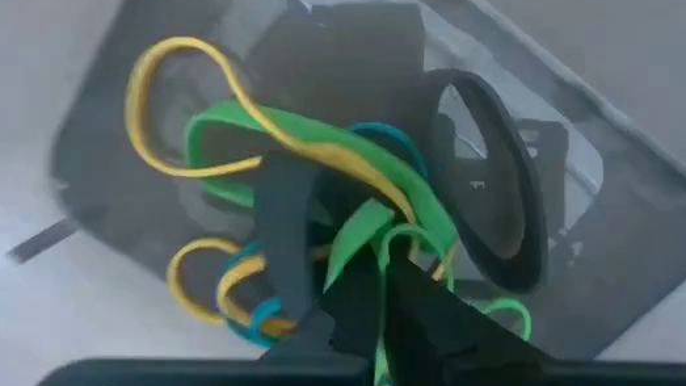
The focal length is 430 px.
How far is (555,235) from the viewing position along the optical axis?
125 millimetres

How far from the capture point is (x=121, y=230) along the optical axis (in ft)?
0.437

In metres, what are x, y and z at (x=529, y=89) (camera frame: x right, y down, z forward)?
(0.049, -0.027, 0.112)

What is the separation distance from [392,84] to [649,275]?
0.094 metres

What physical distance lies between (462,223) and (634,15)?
67 mm

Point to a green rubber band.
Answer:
(395, 168)

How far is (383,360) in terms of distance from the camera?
90 millimetres

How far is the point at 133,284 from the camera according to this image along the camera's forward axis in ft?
0.458

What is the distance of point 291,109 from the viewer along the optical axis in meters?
0.117

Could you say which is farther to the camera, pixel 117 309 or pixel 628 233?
pixel 117 309

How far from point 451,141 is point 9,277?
0.152 meters

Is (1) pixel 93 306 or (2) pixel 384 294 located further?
(1) pixel 93 306

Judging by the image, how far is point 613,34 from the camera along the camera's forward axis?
0.355 ft

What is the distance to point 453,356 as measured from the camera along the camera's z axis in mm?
57

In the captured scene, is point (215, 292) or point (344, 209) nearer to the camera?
point (344, 209)

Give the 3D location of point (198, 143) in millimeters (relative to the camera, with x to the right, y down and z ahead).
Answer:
(-41, -14, 119)

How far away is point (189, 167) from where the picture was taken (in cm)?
12.1
